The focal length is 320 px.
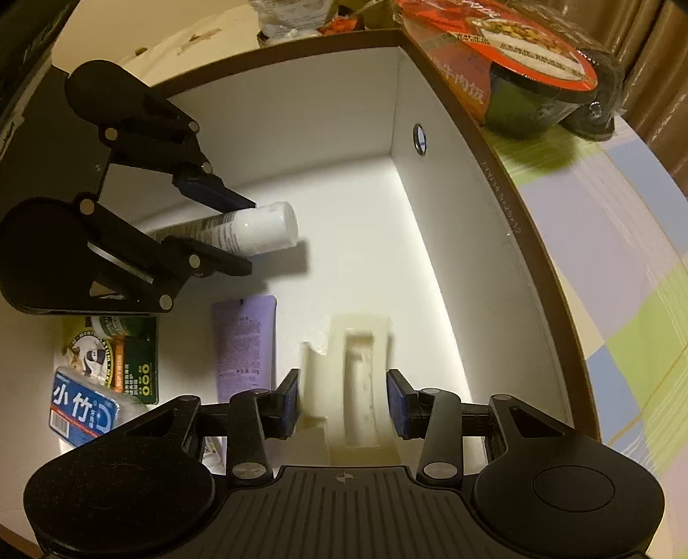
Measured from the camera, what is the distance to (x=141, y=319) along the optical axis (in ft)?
0.65

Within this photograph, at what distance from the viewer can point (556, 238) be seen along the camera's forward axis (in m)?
0.20

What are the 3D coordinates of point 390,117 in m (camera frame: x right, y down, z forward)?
(0.032, -0.112, 0.203)

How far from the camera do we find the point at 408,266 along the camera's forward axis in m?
0.21

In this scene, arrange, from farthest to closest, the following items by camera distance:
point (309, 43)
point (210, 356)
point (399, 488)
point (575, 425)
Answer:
point (210, 356)
point (309, 43)
point (575, 425)
point (399, 488)

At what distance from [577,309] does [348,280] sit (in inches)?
6.34

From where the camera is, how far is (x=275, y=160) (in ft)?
0.72

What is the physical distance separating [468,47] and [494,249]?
170mm

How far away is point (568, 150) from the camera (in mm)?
234

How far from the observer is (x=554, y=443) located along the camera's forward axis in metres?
0.06

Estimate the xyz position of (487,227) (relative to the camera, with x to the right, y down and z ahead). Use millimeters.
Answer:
(60, -22, 127)

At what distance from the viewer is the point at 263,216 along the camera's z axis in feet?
0.55

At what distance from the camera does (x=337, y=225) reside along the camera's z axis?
0.22m

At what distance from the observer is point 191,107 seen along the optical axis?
158 millimetres

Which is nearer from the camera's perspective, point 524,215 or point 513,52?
point 524,215

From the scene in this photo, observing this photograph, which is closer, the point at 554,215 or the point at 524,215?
the point at 524,215

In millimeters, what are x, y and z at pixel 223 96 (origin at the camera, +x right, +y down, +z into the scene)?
(-70, -108, 159)

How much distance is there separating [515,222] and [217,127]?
0.18m

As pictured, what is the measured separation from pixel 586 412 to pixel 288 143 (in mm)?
221

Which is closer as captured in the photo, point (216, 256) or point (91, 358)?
point (216, 256)

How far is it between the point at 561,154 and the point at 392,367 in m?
0.24

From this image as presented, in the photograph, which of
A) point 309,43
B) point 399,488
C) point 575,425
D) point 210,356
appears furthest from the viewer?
point 210,356

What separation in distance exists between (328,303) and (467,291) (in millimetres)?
87
